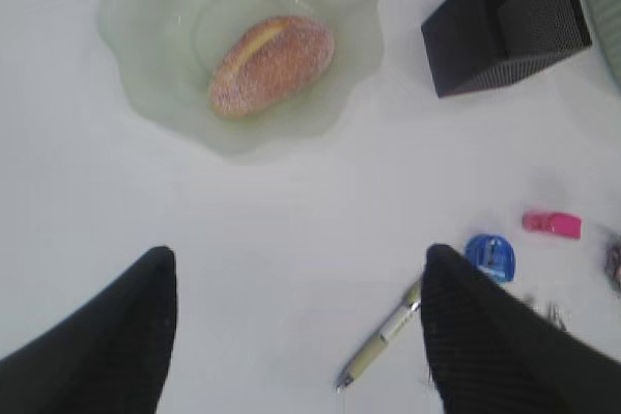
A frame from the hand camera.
(1) If the end effector travels 0.14 m straight along where it's pointed, does it stop short of the wavy pale-green plate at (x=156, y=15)?
Solution: Yes
(2) Operator here: in the gripper camera, should I jog up or down to aim at the wavy pale-green plate? Tell me briefly.
Solution: Go up to aim at the wavy pale-green plate.
(3) Before grasping the wavy pale-green plate, does the gripper need to go left?
Solution: Yes
